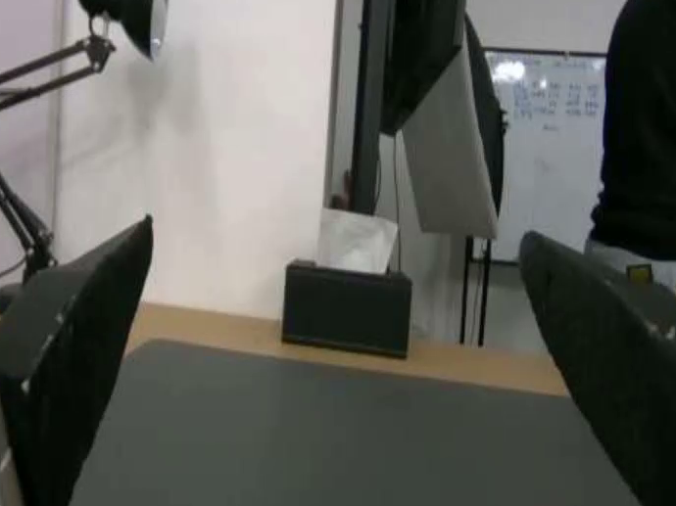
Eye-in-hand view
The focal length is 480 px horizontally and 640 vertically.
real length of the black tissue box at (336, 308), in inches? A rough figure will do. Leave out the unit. 8
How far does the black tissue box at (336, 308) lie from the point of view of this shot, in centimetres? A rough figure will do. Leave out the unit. 74
